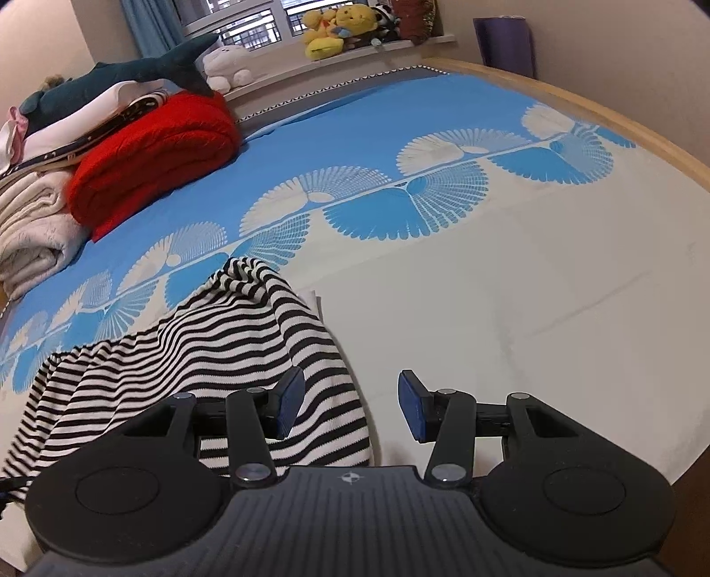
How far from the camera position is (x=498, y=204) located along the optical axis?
0.41 m

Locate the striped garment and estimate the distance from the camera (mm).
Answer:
[231,337], 319 mm

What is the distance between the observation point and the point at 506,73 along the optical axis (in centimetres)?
75.2

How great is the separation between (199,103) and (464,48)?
1.08 meters

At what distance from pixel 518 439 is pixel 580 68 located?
1284 millimetres

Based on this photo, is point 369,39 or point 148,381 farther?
point 369,39

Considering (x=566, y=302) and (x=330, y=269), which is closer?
(x=566, y=302)

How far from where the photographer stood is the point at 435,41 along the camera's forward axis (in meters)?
1.08

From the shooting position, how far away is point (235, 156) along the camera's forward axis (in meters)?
0.88

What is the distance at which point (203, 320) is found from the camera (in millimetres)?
342

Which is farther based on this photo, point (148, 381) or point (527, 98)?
point (527, 98)

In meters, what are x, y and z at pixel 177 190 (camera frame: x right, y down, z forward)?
(-0.507, -0.315, 0.842)

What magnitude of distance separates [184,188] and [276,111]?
0.51 m

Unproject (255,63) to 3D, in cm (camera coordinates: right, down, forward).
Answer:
(-42.5, -103.5, 116.0)

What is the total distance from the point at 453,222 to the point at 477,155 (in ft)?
0.68

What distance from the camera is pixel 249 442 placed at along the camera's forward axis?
2.64 inches

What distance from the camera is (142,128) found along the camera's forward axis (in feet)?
2.29

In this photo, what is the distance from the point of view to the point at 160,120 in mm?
716
